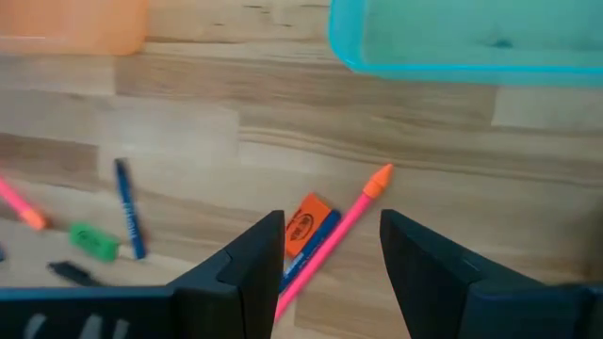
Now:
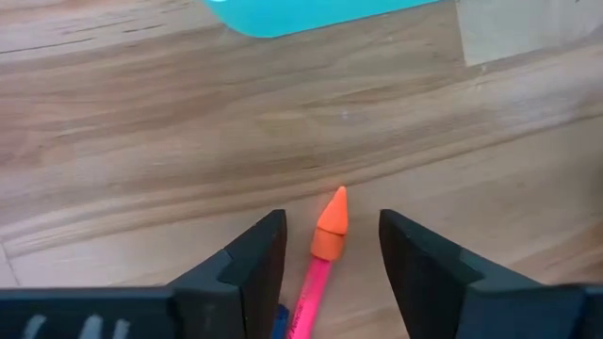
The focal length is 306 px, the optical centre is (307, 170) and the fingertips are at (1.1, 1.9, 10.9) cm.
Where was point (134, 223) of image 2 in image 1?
[295, 145]
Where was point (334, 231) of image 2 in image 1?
[379, 183]
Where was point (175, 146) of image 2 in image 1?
[322, 116]
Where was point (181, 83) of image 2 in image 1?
[334, 88]
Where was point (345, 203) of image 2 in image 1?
[389, 173]
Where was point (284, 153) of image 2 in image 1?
[368, 137]
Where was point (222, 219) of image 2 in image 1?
[329, 159]
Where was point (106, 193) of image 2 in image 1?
[288, 127]
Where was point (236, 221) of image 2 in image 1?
[335, 162]
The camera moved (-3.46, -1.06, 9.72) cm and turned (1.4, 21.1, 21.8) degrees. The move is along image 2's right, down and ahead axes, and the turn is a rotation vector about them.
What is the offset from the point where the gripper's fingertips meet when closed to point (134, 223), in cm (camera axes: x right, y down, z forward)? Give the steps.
Match in image 1: (295, 145)
Lens distortion: small
Corrected for the turn = (295, 145) rotated by (-1.4, -21.1, -21.8) degrees = (170, 180)
Disparity in y = 180 − 223 = -43 px
Pixels from centre = 180 − 170 = 10 px
Depth = (focal length × move down − pixels from centre × move ahead) ÷ disparity = (306 × (-1.06) − 10 × 9.72) ÷ (-43) = (-324.36 − 97.2) ÷ (-43) = -421.56 ÷ (-43) = 9.8 cm
Right of the camera = (x − centre x) × depth ÷ focal length = (134 − 307) × 9.8 ÷ 306 = -5.5 cm
Down from the camera = (y − centre y) × depth ÷ focal length = (223 − 170) × 9.8 ÷ 306 = 1.7 cm
From the fingertips = (right, down, depth) − fingertips = (-5.5, 1.7, 9.8) − (1.1, 1.9, 10.9) = (-6.6, -0.2, -1.1) cm
Is that point where the fingertips would close? no
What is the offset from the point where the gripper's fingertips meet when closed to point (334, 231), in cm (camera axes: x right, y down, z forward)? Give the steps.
Match in image 1: (379, 183)
Lens distortion: small
Corrected for the turn = (379, 183) rotated by (-1.4, -21.1, -21.8) degrees = (269, 184)
Disparity in x = 269 − 334 = -65 px
Pixels from centre = 269 − 307 = -38 px
Depth = (focal length × move right − pixels from centre × move ahead) ÷ disparity = (306 × (-3.46) − (-38) × 9.72) ÷ (-65) = (-1058.76 − (-369.36)) ÷ (-65) = -689.4 ÷ (-65) = 10.6 cm
Right of the camera = (x − centre x) × depth ÷ focal length = (334 − 307) × 10.6 ÷ 306 = 0.9 cm
Down from the camera = (y − centre y) × depth ÷ focal length = (231 − 170) × 10.6 ÷ 306 = 2.1 cm
From the fingertips = (right, down, depth) − fingertips = (0.9, 2.1, 10.6) − (1.1, 1.9, 10.9) = (-0.2, 0.2, -0.3) cm
Is that point where the fingertips would close? yes
